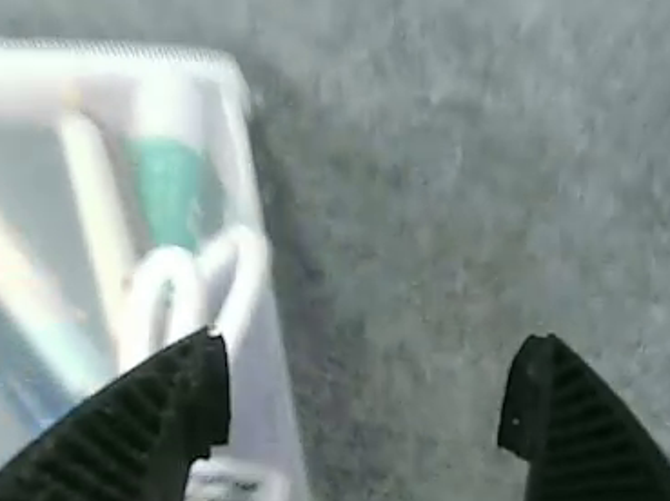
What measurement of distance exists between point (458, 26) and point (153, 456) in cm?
17.4

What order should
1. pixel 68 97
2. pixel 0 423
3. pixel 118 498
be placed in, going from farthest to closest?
pixel 0 423 > pixel 68 97 > pixel 118 498

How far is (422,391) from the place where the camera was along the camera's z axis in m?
0.264

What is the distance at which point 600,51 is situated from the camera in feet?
0.786

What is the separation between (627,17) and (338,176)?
9.2 centimetres

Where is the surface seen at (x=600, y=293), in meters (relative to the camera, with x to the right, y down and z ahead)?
(0.080, 0.013, 0.255)

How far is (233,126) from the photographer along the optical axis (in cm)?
24.3

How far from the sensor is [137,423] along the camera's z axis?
10.9cm

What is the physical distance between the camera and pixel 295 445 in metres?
0.269

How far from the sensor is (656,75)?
241mm

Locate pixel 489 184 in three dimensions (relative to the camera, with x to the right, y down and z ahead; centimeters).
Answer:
(4.6, -2.0, 24.9)

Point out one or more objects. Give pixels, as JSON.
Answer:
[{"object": "white pull cord", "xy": [191, 293]}]

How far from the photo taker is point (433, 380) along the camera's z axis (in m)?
0.263

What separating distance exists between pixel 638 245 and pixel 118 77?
16.0cm

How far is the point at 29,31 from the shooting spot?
0.801 ft

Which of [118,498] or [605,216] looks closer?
[118,498]

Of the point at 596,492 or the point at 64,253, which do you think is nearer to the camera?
the point at 596,492

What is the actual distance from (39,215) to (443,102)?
4.94 inches
